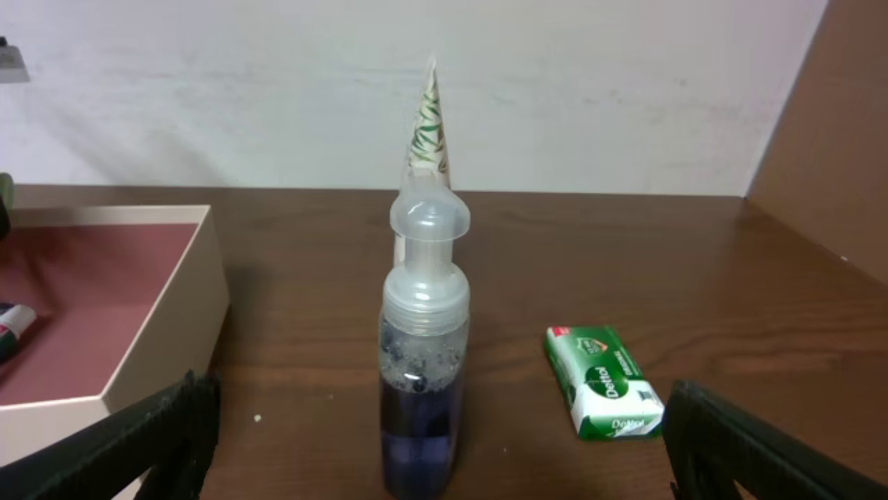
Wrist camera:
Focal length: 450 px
Query: Along the viewing direction, how far away is the green soap pack at (615,404)? Roughly is fine.
Result: Looks like 11 inches.
Query: Does the green soap pack at (615,404) appear on the right-hand side relative to the gripper? (yes/no)
Result: Yes
